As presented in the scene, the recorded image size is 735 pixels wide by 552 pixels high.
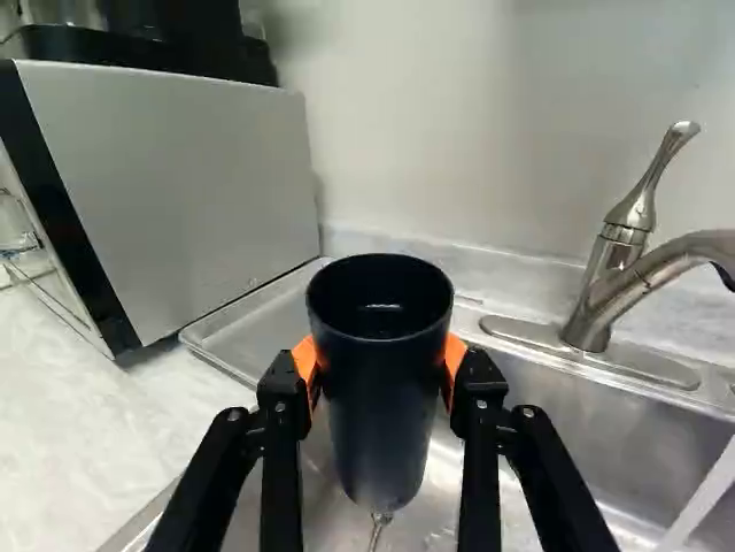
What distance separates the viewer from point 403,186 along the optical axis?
1.685ft

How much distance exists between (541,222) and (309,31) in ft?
1.697

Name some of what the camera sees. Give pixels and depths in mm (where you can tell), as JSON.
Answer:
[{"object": "faucet", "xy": [592, 322], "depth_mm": 333}, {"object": "microwave", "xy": [184, 196], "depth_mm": 336}, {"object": "pale counter", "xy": [59, 403]}, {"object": "metal tray", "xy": [257, 328], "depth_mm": 424}, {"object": "dark cup", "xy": [381, 403]}]

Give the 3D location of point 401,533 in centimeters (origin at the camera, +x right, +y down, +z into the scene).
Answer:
(2.4, 24.9, 27.4)

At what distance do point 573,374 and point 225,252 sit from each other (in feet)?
1.655

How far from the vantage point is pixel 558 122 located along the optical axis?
0.371 meters

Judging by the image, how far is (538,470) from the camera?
0.330 feet

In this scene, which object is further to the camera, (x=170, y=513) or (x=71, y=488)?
(x=71, y=488)

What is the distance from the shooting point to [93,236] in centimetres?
26.9

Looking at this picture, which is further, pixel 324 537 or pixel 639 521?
pixel 639 521

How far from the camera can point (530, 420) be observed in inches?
4.50

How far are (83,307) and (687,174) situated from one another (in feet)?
2.349

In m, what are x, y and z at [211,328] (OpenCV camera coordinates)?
(-0.244, 0.061, 0.403)

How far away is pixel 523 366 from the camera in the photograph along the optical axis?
37.5 cm

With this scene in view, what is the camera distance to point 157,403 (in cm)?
30.2

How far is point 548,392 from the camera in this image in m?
0.368

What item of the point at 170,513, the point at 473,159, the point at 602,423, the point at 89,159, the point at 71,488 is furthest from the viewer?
the point at 473,159

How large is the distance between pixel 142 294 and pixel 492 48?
0.554m
